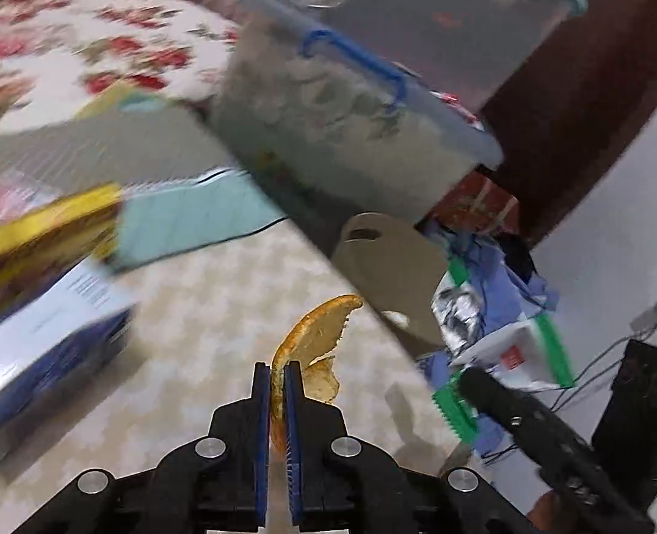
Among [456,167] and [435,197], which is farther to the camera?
[435,197]

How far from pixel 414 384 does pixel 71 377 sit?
27.1cm

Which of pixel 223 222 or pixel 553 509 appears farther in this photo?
pixel 223 222

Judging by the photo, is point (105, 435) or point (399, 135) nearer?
point (105, 435)

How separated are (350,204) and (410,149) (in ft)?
0.43

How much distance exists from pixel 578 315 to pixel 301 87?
0.85 m

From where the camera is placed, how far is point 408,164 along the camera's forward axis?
1.699ft

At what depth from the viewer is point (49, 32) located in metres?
0.56

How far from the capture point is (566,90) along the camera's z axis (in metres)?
1.03

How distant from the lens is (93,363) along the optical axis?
0.16 meters

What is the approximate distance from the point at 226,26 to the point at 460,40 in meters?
0.84

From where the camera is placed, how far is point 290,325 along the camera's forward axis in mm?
292

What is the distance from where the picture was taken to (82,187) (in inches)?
10.63

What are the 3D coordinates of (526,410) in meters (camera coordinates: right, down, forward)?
(0.103, 0.070, 0.161)

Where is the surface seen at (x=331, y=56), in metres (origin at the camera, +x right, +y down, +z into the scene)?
(0.012, -0.281, 0.448)

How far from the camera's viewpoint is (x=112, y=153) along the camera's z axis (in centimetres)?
32.0

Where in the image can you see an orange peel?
(316, 340)

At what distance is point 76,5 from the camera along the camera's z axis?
0.74 m
